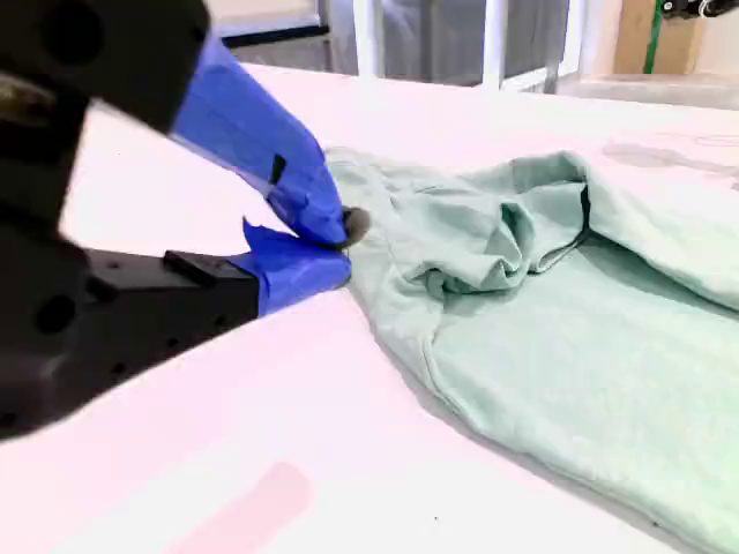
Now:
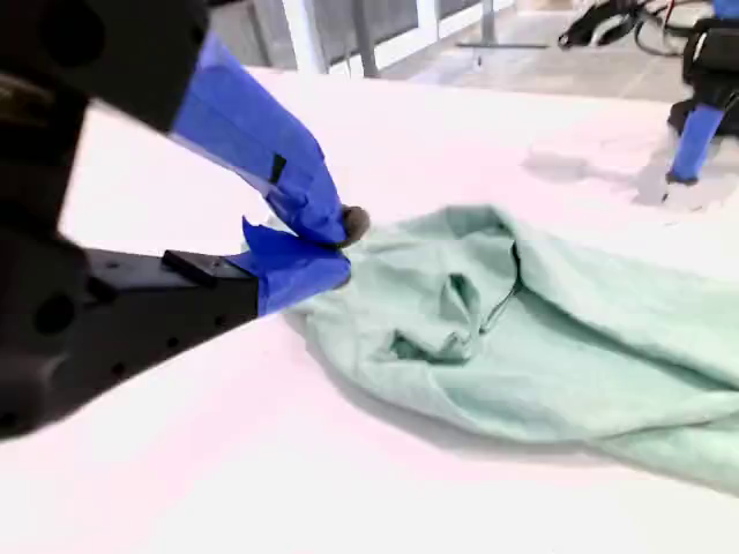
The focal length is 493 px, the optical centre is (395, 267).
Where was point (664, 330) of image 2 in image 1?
out of view
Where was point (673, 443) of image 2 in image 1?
out of view
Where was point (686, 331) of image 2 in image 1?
out of view
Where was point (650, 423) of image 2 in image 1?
out of view
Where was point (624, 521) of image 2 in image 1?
out of view
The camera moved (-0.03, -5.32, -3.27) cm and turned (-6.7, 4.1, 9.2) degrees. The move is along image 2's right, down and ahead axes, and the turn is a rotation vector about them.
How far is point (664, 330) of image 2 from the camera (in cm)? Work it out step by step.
In image 1: out of view, so can't triangulate
Estimated depth ≈ 18.9 cm
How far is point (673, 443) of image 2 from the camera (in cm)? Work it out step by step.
In image 1: out of view, so can't triangulate
Estimated depth ≈ 15.5 cm
